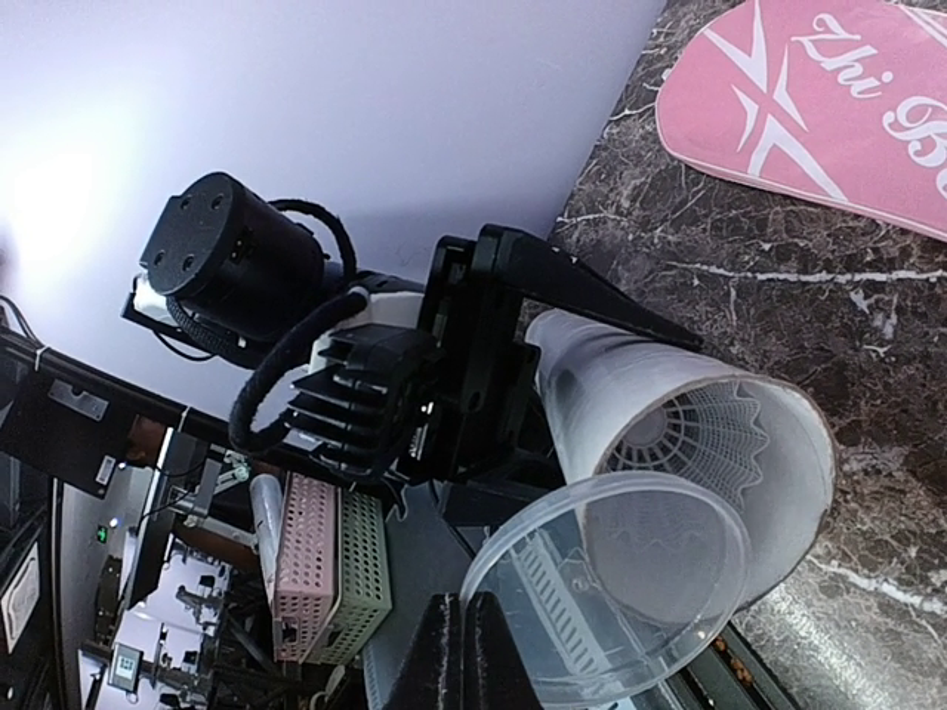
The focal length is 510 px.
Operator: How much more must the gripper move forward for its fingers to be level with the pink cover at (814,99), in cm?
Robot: 29.6 cm
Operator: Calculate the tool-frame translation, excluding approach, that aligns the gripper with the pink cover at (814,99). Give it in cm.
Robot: 28.0 cm to the right / 14.2 cm up
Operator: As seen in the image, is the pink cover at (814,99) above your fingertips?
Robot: yes
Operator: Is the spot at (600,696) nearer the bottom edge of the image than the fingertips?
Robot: yes
